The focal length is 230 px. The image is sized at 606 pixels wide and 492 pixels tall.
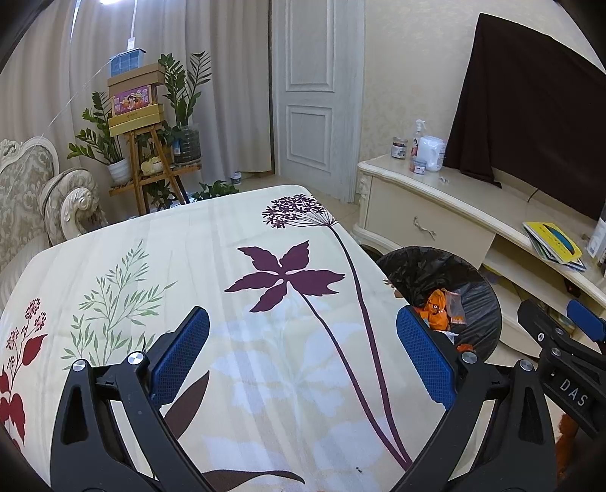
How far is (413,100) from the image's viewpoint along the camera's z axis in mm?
1116

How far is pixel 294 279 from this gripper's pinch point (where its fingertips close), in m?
0.148

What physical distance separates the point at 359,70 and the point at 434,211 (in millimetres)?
1124

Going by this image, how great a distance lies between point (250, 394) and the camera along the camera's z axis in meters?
0.167

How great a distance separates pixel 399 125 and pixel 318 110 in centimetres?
66.8

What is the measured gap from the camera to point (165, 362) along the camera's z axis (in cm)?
6.6

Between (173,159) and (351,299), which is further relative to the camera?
(173,159)

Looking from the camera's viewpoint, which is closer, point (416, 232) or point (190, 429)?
point (190, 429)

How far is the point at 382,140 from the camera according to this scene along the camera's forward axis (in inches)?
55.54

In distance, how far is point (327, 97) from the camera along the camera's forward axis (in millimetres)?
1507

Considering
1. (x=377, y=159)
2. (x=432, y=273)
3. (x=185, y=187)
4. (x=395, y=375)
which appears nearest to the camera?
(x=395, y=375)

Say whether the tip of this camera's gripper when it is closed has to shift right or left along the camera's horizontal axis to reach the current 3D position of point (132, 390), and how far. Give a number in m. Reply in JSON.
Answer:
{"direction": "left", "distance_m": 0.052}

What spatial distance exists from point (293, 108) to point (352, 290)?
1969mm

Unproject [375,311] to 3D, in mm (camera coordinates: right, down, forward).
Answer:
(77, 71, 234)

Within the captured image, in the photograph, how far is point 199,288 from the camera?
264 millimetres

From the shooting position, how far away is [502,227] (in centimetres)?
59.0

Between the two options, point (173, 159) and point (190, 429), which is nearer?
point (190, 429)

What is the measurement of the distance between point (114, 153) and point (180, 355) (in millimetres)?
1430

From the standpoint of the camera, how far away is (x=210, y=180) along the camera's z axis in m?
1.890

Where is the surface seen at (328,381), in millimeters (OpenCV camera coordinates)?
(21, 119, 177)

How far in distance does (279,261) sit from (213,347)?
14.1 centimetres

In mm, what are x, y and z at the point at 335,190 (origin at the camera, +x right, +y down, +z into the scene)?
(261, -444, 1884)

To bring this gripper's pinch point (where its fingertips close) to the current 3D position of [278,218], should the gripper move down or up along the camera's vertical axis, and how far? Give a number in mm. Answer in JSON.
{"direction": "up", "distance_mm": 79}

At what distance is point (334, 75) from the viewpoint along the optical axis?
1.363m

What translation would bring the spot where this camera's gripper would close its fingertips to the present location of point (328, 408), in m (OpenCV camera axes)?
(0.020, 0.100, 0.026)

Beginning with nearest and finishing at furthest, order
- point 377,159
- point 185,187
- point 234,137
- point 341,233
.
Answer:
point 341,233, point 377,159, point 185,187, point 234,137

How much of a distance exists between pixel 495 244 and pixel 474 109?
2.218 ft
